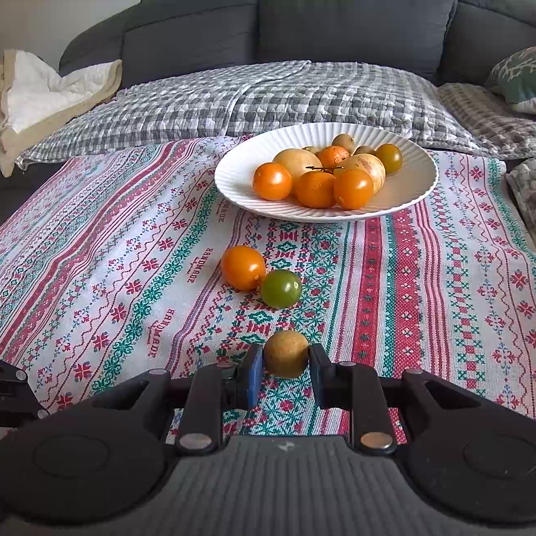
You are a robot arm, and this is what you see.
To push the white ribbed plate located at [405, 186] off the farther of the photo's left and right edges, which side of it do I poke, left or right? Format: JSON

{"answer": "right"}

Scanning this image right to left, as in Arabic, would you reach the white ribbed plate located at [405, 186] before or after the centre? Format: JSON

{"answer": "before"}

